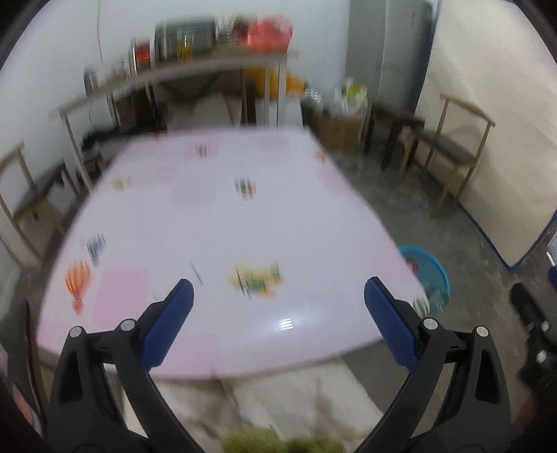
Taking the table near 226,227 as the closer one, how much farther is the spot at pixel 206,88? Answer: About 1100 millimetres.
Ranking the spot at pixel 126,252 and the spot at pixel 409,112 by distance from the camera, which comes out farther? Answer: The spot at pixel 409,112.
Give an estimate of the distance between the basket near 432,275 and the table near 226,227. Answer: About 690 millimetres.
